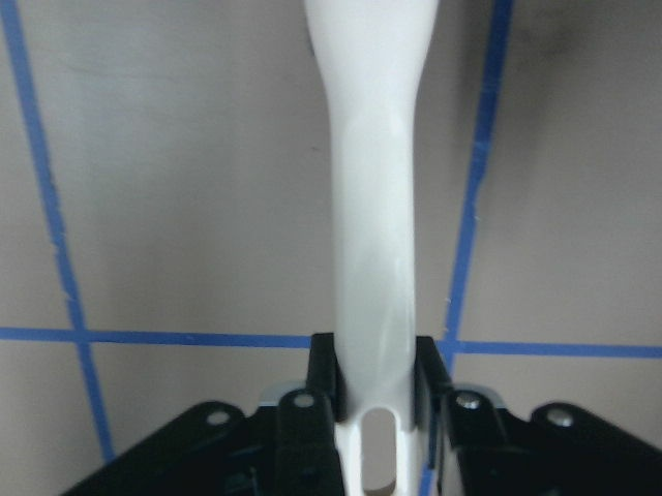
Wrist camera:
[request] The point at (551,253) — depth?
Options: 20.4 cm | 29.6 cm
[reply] 29.6 cm
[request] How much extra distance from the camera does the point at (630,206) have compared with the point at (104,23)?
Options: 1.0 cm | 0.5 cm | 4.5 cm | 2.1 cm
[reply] 4.5 cm
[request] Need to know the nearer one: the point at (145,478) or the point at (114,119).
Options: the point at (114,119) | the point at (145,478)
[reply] the point at (145,478)
